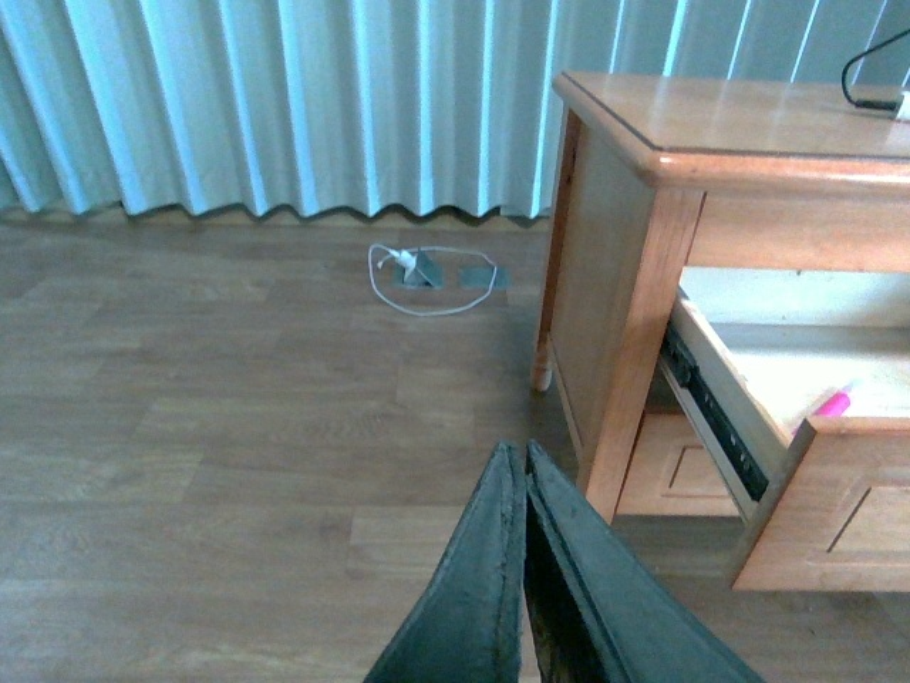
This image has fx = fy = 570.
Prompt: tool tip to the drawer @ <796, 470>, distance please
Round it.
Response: 27 cm.

